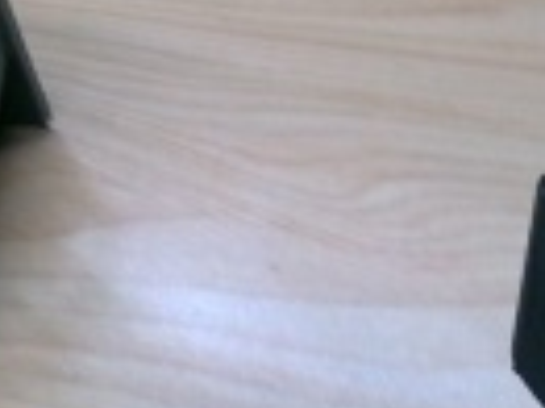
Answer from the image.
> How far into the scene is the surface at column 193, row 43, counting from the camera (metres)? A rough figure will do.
0.28 metres
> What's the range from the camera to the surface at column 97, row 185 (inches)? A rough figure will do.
10 inches
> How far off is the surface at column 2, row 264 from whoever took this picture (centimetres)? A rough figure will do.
24 centimetres
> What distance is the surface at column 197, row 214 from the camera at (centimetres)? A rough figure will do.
24 centimetres
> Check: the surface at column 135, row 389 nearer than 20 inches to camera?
Yes
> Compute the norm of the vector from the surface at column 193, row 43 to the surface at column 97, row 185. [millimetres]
60 millimetres
